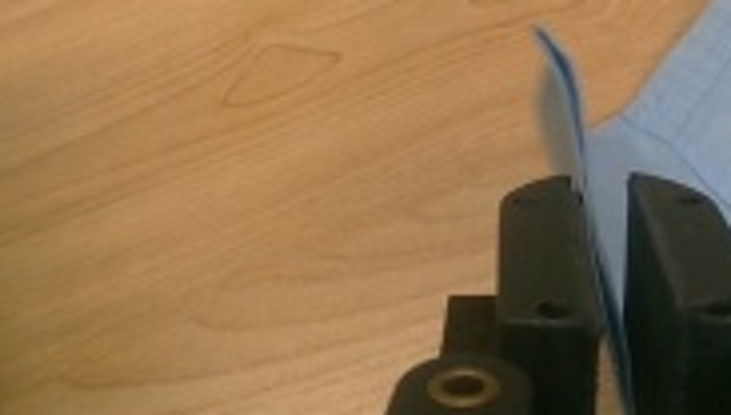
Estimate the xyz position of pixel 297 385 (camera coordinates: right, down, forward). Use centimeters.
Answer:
(-1.4, 3.8, 19.1)

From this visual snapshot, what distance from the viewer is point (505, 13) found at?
0.223 metres

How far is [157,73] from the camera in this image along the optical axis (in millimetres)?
233

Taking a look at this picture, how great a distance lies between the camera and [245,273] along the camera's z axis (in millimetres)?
204

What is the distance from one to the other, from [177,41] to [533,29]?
9.3cm

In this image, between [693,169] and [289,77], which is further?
[289,77]

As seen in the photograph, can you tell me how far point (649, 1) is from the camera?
217 millimetres

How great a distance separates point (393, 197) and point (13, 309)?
8.9 cm

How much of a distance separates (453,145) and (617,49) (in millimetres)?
49

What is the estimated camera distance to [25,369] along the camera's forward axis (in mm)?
204

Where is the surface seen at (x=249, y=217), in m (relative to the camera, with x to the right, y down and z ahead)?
(-0.026, 0.002, 0.211)

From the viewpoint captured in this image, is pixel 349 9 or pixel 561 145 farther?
pixel 349 9

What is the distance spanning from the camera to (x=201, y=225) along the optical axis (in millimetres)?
212

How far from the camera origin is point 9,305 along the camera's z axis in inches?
8.33

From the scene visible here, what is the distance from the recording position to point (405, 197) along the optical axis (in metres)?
0.205

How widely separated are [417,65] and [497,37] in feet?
0.072

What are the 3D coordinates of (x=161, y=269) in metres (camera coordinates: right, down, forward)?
(-0.045, 0.014, 0.209)

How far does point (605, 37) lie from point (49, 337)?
5.85 inches

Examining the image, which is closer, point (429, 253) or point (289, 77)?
point (429, 253)

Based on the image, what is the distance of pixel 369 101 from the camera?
8.61 inches

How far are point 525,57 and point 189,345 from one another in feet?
0.344
